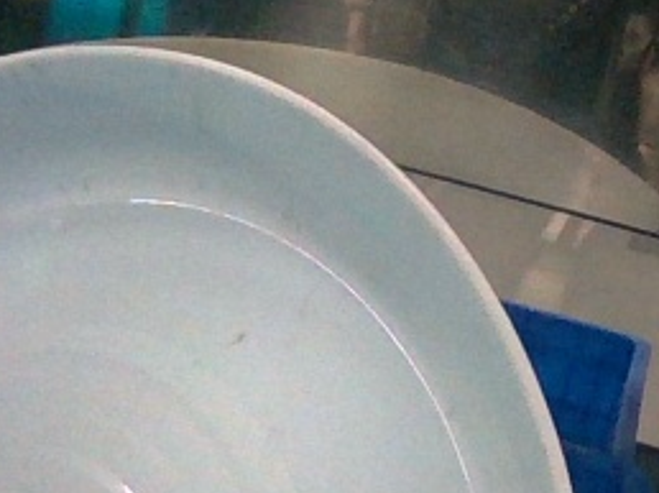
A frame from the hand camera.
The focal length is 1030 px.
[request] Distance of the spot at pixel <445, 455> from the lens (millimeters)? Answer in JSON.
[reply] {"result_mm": 116}
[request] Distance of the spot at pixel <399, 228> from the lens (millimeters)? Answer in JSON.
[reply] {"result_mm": 115}
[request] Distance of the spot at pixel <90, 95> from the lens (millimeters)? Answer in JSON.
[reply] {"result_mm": 149}
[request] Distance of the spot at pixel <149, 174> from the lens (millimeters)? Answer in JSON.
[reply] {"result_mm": 151}
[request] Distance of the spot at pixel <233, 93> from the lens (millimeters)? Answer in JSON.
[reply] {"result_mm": 133}
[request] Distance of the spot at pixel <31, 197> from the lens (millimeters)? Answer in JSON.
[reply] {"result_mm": 161}
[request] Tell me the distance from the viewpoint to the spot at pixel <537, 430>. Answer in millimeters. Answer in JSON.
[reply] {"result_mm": 92}
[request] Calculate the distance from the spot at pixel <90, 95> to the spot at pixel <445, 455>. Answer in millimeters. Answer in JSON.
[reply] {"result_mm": 72}
